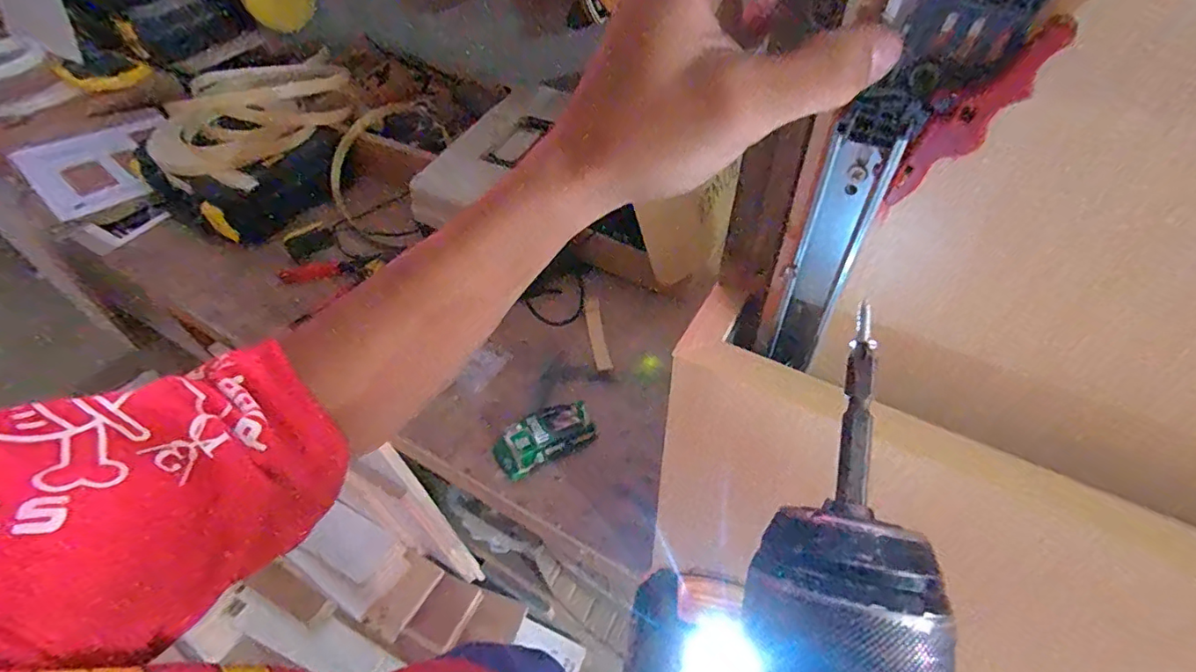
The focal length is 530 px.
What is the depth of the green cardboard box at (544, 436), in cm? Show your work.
Endpoints: (495, 462), (589, 416)
True size ≈ 12.9 cm
Size in the image = √((589 − 495)² + (462 − 416)²) = 105 px
Depth = focal length × true size ÷ size in the image = 530 × 12.9 ÷ 105 = 65.1 cm
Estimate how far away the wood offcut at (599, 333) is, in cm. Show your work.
Endpoints: (588, 295), (605, 372)
True size ≈ 11.6 cm
Size in the image = √((605 − 588)² + (372 − 295)²) = 79 px
Depth = focal length × true size ÷ size in the image = 530 × 11.6 ÷ 79 = 77.8 cm
